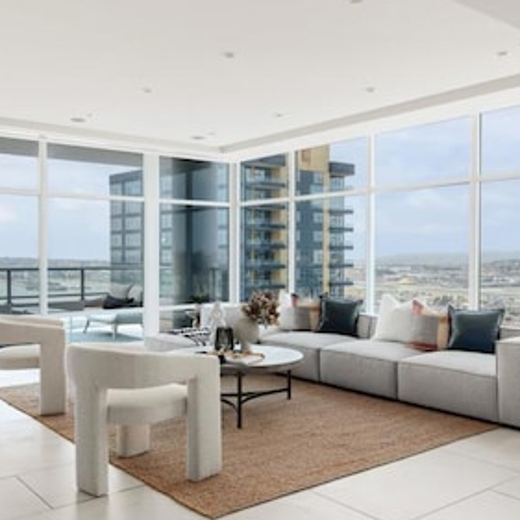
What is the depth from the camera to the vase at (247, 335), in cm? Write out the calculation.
Opposite edges: (244, 315), (244, 351)
True size across the line of sight ≈ 33.0 cm
Size in the image = 351 - 315 = 36 px
Focal length ≈ 630 px
Depth = focal length × true size / size in the image = 630 × 33.0 / 36 = 577.5 cm
